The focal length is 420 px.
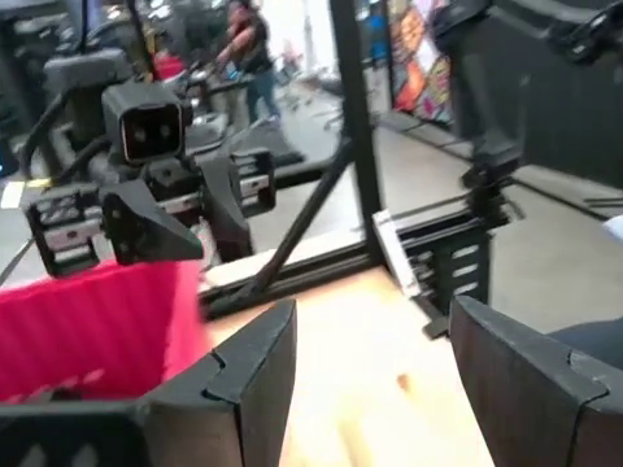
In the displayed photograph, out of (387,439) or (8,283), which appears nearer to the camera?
(387,439)

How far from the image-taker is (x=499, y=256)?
2126mm

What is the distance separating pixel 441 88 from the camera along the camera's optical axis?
3.772m

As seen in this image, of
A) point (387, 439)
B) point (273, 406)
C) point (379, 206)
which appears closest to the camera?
point (273, 406)

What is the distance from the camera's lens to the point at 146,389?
0.567m

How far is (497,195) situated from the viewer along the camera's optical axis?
2.564 feet

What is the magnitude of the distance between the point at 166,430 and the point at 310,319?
24.88 inches

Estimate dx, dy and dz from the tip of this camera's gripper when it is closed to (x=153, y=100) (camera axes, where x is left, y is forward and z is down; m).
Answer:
(0.129, 0.200, -0.116)

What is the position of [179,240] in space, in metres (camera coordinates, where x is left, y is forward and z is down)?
(0.083, 0.272, 0.005)

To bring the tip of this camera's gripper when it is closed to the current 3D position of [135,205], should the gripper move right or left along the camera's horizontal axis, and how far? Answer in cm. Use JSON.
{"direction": "left", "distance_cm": 13.4}

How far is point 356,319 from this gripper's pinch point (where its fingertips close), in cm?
54.6

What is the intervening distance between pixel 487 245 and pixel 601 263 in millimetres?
1527

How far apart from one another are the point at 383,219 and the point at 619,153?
2407 millimetres

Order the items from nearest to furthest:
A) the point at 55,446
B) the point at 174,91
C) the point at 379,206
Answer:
the point at 55,446 → the point at 174,91 → the point at 379,206

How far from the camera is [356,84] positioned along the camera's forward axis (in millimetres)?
616

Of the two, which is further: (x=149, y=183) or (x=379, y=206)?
(x=379, y=206)

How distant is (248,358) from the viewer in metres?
0.071

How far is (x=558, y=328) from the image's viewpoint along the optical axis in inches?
63.52

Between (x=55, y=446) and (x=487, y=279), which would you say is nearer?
(x=55, y=446)

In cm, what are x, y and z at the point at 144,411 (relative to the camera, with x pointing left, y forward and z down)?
(1.5, 3.7, 1.6)

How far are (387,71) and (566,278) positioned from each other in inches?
131.27

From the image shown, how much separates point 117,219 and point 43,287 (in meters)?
0.262

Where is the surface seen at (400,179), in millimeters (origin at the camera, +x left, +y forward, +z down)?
(-709, 3307, -427)

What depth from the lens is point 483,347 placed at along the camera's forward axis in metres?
0.084

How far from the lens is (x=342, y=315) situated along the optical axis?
2.153 feet

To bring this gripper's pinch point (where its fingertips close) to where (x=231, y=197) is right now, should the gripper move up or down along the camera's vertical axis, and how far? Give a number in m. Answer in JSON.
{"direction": "up", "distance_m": 0.046}

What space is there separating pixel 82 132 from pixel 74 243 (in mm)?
108
